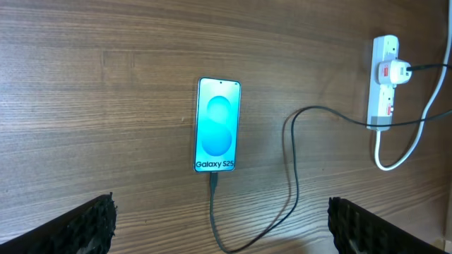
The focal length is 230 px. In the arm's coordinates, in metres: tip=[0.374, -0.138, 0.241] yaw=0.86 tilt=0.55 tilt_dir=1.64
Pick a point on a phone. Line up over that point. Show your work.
Phone: at (219, 91)
Going straight down, the gripper lands at: (153, 137)
Offset right in the image ≈ 0.097 m
Offset up in the image ≈ 0.070 m
Image right, in the arm's axes = (cos(yaw), sin(yaw)) = (cos(0.86), sin(0.86)) = (0.652, 0.758)
Image up, in the arm's axes = (-sin(yaw), cos(yaw)) = (-0.758, 0.652)
Move = offset right × image right + offset up × image up = 0.097 × (0.652, 0.758) + 0.070 × (-0.758, 0.652) = (0.010, 0.119) m
Target = tip + move = (0.374, -0.138) + (0.010, 0.119) = (0.384, -0.019) m
Distance to move = √(0.010² + 0.119²) = 0.119 m
Lined up before the move (within 0.02 m)? 0.119 ≥ 0.02, so no
